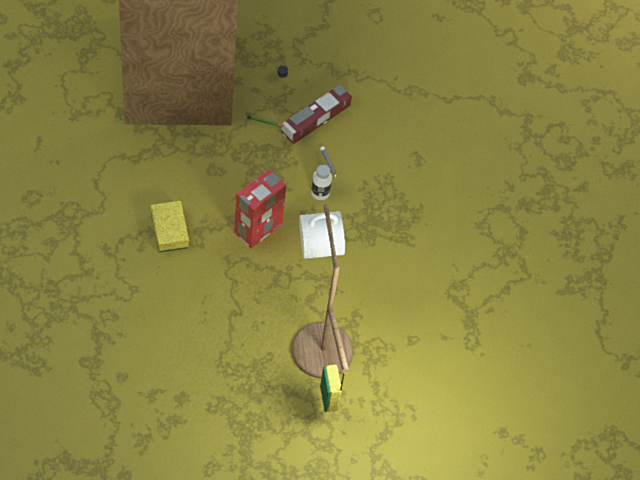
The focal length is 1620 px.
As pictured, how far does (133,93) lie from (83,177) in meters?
0.225

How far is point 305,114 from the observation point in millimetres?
3820

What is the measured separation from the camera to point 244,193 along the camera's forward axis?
354.4 centimetres

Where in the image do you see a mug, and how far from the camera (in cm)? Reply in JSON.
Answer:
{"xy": [319, 235], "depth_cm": 335.3}

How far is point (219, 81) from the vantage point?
3.686 metres

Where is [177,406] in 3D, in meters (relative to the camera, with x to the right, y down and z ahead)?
(-0.303, 0.354, 3.452)

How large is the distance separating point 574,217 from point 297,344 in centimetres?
74.0

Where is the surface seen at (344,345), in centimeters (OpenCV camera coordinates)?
(5.3, 23.0, 354.1)

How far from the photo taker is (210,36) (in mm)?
3545

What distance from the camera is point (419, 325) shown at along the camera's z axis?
3597 mm

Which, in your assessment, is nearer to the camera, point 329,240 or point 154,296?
point 329,240

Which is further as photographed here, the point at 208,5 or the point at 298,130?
the point at 298,130

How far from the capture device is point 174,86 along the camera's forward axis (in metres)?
3.696

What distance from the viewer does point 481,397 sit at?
11.538 feet

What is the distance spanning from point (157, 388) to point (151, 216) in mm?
432

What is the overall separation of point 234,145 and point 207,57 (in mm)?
276

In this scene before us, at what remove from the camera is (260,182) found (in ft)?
11.685

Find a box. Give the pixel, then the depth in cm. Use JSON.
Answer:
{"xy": [259, 208], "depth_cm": 354.2}

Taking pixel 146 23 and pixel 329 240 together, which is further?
pixel 146 23
